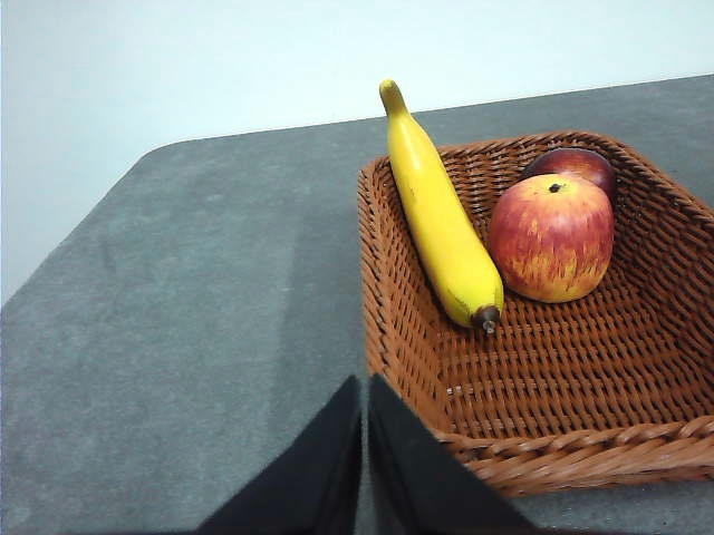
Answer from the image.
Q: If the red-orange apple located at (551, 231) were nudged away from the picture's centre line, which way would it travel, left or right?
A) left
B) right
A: B) right
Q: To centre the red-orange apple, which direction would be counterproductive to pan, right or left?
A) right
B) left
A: B) left
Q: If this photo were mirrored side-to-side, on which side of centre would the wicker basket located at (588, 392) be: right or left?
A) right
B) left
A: B) left
